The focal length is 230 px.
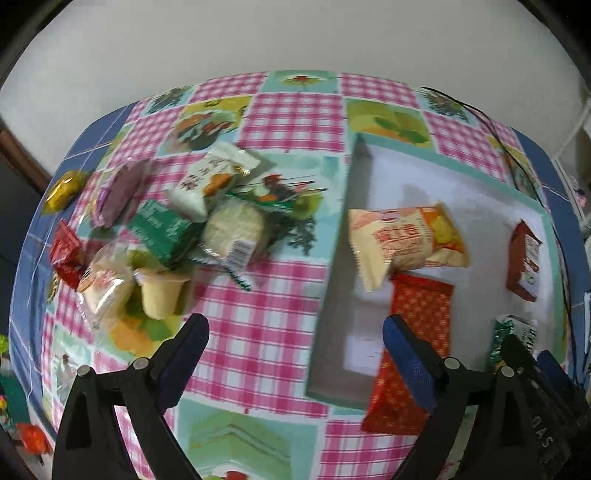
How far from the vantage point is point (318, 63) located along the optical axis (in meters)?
0.288

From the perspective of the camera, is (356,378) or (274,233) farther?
(274,233)

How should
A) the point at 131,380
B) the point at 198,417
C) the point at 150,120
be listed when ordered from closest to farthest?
the point at 131,380 → the point at 198,417 → the point at 150,120

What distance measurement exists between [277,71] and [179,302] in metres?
0.382

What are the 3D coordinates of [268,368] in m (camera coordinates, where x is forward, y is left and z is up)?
(0.155, 0.020, -0.086)

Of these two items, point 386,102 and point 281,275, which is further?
point 386,102

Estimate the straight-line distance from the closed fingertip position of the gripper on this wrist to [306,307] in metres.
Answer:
0.042

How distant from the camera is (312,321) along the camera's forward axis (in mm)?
167

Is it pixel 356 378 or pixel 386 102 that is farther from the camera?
pixel 386 102

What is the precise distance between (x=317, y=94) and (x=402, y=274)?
0.880 ft

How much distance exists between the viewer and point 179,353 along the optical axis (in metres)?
0.077

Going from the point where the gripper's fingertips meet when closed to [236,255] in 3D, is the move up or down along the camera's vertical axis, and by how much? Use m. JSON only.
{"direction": "up", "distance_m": 0.033}

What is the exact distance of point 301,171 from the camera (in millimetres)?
219

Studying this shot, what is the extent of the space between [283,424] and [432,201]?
24.1cm

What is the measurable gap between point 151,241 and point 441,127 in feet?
1.240

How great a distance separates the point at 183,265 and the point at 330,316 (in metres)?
0.135

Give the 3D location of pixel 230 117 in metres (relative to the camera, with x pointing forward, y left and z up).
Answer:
(0.257, 0.086, 0.184)

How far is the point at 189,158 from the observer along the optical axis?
23.8cm

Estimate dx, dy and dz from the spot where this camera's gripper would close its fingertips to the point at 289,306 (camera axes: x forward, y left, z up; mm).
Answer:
(41, 4, -6)

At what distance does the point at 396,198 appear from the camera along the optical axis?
0.647 feet

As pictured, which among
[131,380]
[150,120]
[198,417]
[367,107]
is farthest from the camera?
[150,120]

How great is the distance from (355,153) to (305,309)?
0.150 metres

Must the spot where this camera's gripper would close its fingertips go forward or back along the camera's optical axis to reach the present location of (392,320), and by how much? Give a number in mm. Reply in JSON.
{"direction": "back", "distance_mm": 30}

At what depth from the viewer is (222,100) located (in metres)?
0.275

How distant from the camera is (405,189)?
201 mm

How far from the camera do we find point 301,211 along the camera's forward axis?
20.2cm

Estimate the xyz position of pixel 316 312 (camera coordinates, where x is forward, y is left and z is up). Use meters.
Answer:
(0.169, -0.016, -0.044)
